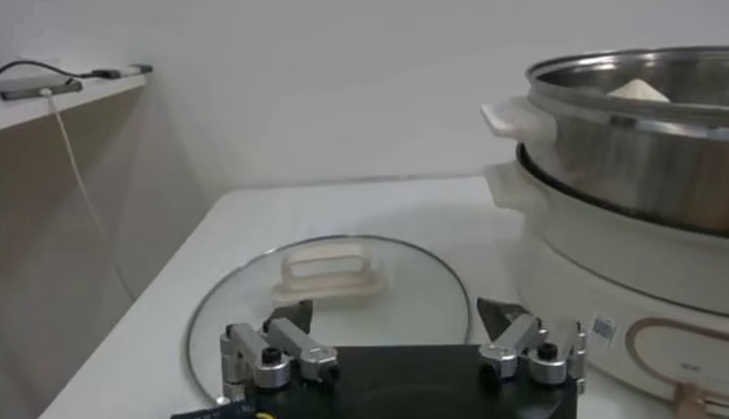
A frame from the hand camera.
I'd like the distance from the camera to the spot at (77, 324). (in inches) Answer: I'd estimate 35.5 in.
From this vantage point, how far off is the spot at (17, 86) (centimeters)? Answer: Estimated at 50.6 cm.
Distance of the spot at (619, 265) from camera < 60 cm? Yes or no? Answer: Yes.
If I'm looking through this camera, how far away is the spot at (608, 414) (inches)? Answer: Estimated at 11.4 in.
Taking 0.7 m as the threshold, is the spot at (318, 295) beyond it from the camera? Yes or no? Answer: No.
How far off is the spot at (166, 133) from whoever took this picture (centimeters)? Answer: Looks like 71.2 cm.
